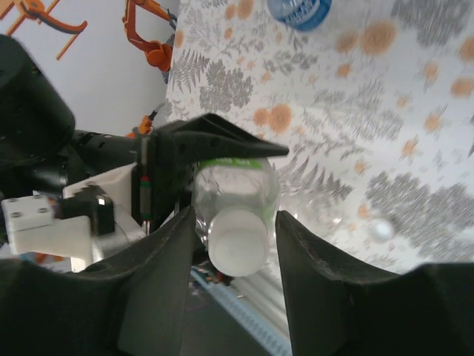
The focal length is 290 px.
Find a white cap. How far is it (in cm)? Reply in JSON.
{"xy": [238, 242], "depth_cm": 14.6}
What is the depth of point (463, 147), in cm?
30.2
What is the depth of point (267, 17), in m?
0.485
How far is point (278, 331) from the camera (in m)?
0.486
